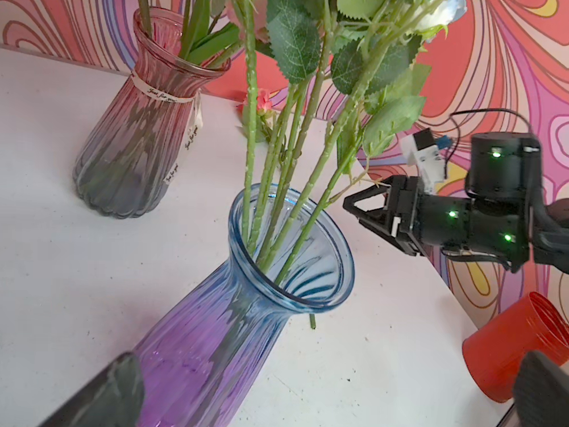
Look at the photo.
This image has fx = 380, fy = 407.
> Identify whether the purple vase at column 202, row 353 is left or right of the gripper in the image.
Left.
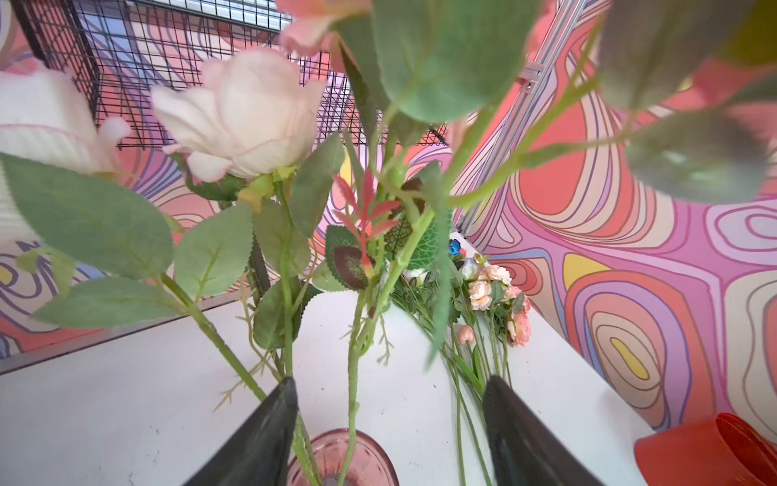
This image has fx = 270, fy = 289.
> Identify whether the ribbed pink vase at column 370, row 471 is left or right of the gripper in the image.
Left.
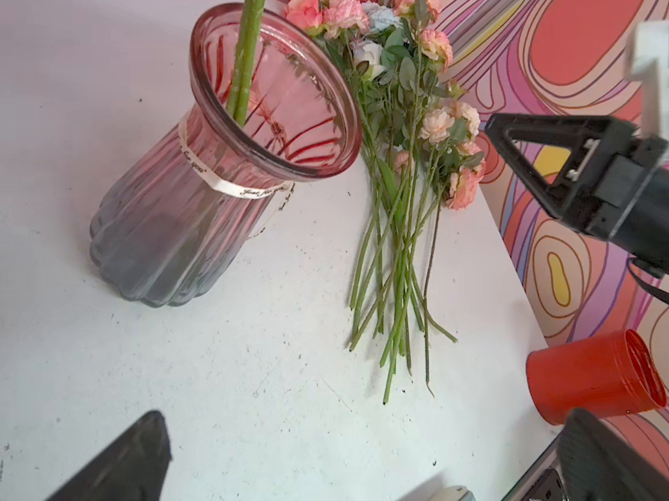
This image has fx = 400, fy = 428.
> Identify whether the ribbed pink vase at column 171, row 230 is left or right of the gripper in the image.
Left.
